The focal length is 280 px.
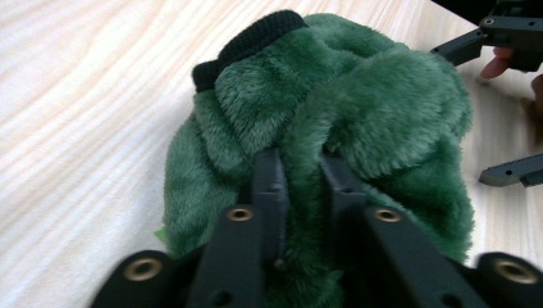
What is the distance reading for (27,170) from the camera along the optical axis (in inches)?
4.77

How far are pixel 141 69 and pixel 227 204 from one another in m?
0.111

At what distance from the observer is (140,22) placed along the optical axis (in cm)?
17.8

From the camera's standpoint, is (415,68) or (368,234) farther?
(415,68)

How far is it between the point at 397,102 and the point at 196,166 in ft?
0.234

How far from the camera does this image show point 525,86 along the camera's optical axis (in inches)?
9.87

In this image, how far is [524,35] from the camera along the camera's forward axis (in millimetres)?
181

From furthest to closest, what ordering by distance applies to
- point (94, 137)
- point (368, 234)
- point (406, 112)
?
point (94, 137), point (406, 112), point (368, 234)

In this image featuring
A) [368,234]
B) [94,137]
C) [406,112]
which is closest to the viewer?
[368,234]

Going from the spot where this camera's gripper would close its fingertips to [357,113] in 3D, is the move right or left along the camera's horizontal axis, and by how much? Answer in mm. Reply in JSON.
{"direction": "right", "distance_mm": 18}

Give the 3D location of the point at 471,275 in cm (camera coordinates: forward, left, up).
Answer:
(5.6, -4.1, -2.5)

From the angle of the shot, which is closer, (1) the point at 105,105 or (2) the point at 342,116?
(2) the point at 342,116

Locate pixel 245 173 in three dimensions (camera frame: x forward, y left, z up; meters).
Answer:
(0.097, 0.009, -0.007)

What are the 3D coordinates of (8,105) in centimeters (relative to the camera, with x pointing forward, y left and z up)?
(13.2, 12.6, 2.3)

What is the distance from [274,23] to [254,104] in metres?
0.031

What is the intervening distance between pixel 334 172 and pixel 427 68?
0.048 metres

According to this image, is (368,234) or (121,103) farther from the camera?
(121,103)

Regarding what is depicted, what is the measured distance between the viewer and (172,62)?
0.554ft

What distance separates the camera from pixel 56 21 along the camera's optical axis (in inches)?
6.42

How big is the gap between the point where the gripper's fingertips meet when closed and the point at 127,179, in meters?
0.079

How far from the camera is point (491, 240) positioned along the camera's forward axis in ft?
0.536

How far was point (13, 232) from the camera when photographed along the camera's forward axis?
109mm

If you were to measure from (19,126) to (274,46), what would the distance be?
0.125 meters

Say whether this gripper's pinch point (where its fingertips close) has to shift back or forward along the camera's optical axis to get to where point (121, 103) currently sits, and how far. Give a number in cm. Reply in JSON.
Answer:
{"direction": "forward", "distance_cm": 3.4}

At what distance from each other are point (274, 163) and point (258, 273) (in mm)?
43

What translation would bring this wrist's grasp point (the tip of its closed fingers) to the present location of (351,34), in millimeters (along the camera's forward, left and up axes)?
(51, -38, 79)

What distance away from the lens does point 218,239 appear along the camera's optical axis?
0.203 feet
